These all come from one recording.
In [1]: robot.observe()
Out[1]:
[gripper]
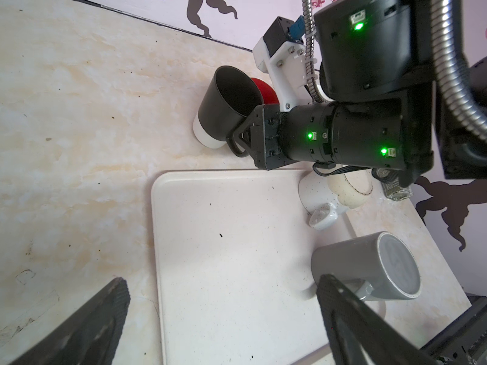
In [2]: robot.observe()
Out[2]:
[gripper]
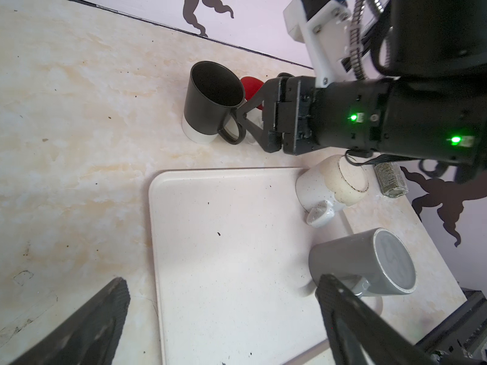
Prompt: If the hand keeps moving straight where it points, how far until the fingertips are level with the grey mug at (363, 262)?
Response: 12.7 cm or so.

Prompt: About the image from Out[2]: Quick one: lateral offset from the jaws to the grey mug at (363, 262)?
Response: It's 18.7 cm to the right.

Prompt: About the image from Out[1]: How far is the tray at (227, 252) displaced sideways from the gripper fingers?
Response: It's 1.0 cm to the right.

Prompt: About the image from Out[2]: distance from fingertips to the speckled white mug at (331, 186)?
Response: 31.0 cm from the fingertips.

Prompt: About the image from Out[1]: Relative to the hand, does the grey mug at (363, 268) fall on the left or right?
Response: The answer is right.

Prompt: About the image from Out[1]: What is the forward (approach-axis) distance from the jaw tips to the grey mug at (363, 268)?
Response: 12.4 cm or so.

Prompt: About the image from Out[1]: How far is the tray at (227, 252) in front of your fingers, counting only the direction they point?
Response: The tray at (227, 252): 15.7 cm.

